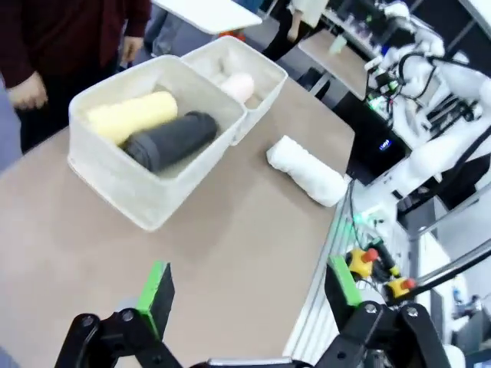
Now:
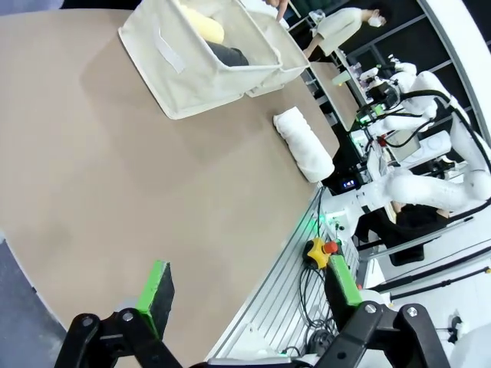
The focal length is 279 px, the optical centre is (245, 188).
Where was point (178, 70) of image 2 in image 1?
[132, 194]
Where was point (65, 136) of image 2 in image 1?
[63, 305]
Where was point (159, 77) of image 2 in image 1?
[121, 200]
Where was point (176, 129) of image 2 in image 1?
[159, 240]
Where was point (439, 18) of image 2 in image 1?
out of view
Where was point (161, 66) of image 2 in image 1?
[117, 190]
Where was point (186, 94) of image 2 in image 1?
[150, 211]
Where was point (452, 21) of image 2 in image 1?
out of view
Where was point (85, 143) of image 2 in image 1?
[81, 303]
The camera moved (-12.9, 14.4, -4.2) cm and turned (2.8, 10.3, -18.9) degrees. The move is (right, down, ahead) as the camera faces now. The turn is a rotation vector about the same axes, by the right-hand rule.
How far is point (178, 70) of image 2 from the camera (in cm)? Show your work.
Same point in image 1: (132, 194)
Lens distortion: too large to triangulate
Depth by eye ~ 40.4 cm
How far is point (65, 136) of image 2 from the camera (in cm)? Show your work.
Same point in image 1: (63, 305)
Lens distortion: too large to triangulate
Depth by eye ~ 29.4 cm
